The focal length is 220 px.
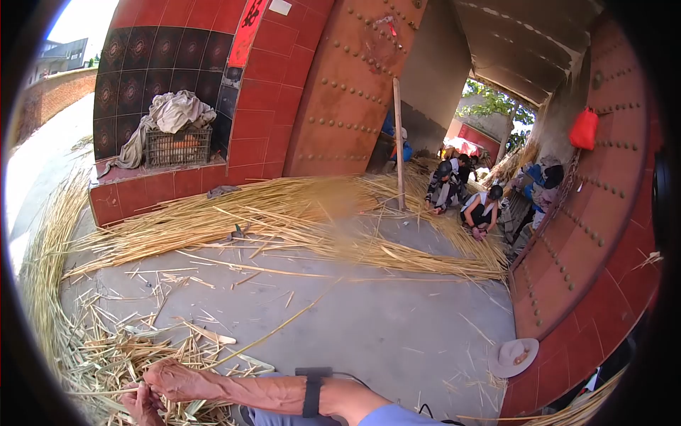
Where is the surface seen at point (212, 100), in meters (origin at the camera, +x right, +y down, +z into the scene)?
(-0.862, -0.702, 1.209)

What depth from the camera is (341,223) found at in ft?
4.893

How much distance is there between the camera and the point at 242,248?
1.065 m

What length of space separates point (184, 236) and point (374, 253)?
44.16 inches

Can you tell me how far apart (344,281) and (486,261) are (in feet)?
4.385

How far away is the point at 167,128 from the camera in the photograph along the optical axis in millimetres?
821

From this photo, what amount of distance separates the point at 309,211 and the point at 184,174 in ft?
2.778

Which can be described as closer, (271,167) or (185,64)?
(185,64)

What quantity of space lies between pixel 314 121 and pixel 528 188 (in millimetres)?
2204

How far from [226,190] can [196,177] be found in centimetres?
22.5

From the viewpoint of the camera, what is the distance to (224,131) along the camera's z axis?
1167 mm

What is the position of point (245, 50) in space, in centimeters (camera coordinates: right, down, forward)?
(-51.3, -84.4, 92.5)

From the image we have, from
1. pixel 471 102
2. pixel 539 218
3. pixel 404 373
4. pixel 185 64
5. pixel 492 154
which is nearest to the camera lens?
pixel 404 373

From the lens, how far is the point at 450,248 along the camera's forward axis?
5.230 feet

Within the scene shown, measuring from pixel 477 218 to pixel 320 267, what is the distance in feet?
5.314

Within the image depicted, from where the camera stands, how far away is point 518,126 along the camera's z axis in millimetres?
3159

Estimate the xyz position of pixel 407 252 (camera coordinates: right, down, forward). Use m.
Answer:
(0.487, 0.346, 1.409)

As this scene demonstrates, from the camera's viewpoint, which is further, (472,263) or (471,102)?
(471,102)

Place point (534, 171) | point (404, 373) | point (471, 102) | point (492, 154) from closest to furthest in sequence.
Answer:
point (404, 373) < point (534, 171) < point (471, 102) < point (492, 154)

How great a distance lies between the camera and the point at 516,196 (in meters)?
2.158

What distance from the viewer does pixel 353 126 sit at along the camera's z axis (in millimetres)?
1868

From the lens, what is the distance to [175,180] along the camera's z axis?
3.263 feet

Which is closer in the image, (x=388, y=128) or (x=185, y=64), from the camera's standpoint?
(x=185, y=64)
